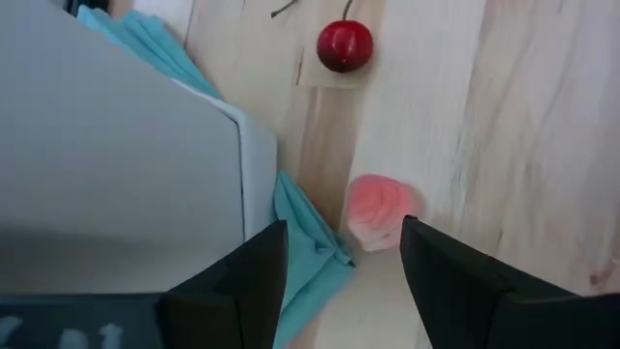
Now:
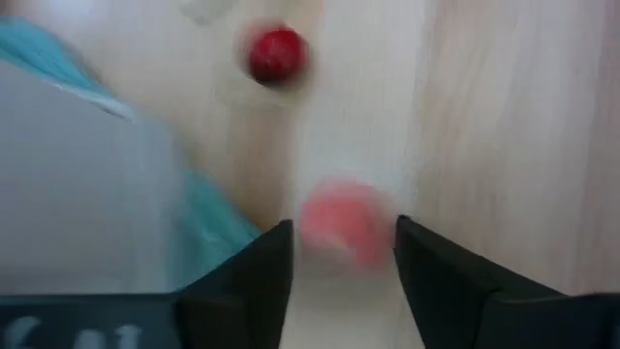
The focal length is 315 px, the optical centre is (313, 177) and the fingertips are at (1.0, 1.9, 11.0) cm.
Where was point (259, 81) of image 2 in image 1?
[331, 70]
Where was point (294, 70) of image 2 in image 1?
[361, 60]
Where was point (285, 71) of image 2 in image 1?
[355, 60]
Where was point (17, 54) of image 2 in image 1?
[141, 41]
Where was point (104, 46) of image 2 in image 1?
[206, 41]
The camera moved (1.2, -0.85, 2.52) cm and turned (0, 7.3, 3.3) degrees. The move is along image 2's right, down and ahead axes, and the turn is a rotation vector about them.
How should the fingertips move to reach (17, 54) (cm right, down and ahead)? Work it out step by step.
Match in image 1: (141, 41)
Lens distortion: small
Corrected for the turn = (141, 41) rotated by (0, -7.3, -3.3) degrees = (76, 42)
Shift in x = 76 - 17 = 59 px
Pixels from centre = 76 - 313 = -237 px
Depth = (focal length * move right - pixels from centre * move ahead) / shift = (315 * 1.2 - (-237) * 2.52) / 59 = (378 - (-597.24)) / 59 = 975.24 / 59 = 16.5 cm
Right of the camera: about -15.7 cm
Down from the camera: about -6.5 cm
Offset = (right, down, depth) - fingertips = (-15.7, -6.5, 16.5) - (1.0, 1.9, 11.0) = (-16.7, -8.4, 5.5) cm
Between the fingers? no
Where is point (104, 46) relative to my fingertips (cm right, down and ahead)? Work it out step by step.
Match in image 1: (206, 41)
Lens distortion: small
Corrected for the turn = (206, 41) rotated by (0, -7.3, -3.3) degrees = (151, 41)
Shift in x = 151 - 104 = 47 px
Pixels from centre = 151 - 313 = -162 px
Depth = (focal length * move right - pixels from centre * move ahead) / shift = (315 * 1.2 - (-162) * 2.52) / 47 = (378 - (-408.24)) / 47 = 786.24 / 47 = 16.7 cm
Right of the camera: about -11.3 cm
Down from the camera: about -7.1 cm
Offset = (right, down, depth) - fingertips = (-11.3, -7.1, 16.7) - (1.0, 1.9, 11.0) = (-12.3, -9.0, 5.7) cm
Between the fingers? no
